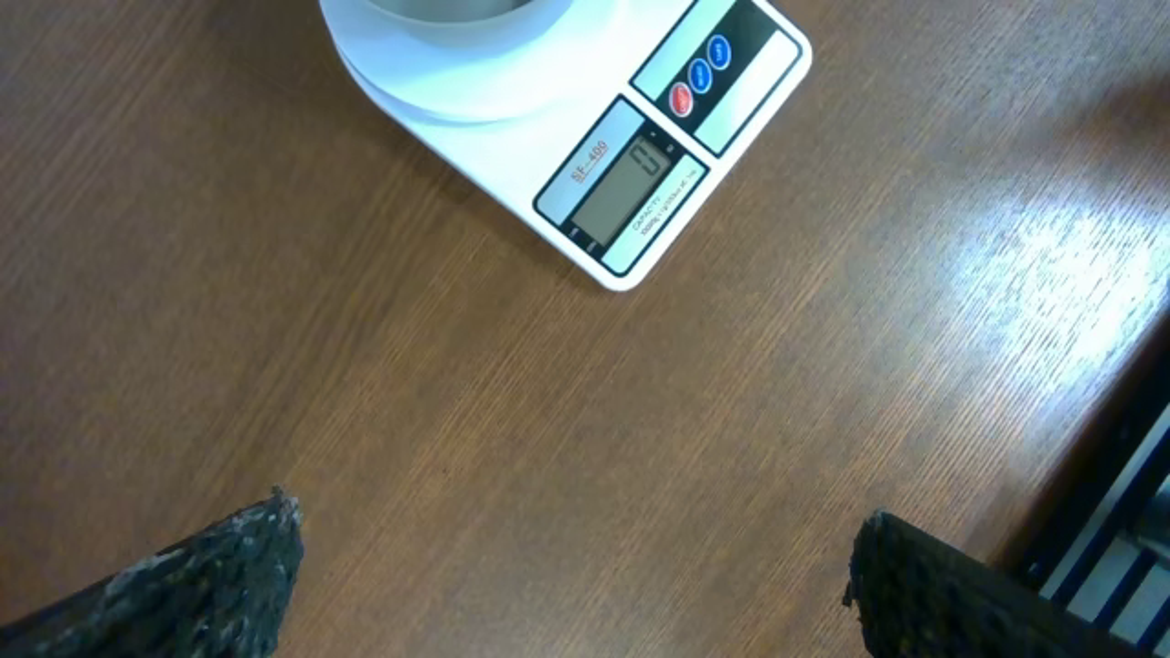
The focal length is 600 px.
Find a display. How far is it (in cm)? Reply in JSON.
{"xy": [640, 167], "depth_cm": 27.9}
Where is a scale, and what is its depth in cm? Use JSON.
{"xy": [595, 103], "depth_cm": 27.6}
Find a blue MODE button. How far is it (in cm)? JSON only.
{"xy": [717, 46], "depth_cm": 27.9}
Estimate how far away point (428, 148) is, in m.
0.302
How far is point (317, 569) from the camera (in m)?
0.294
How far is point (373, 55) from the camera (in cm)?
26.4
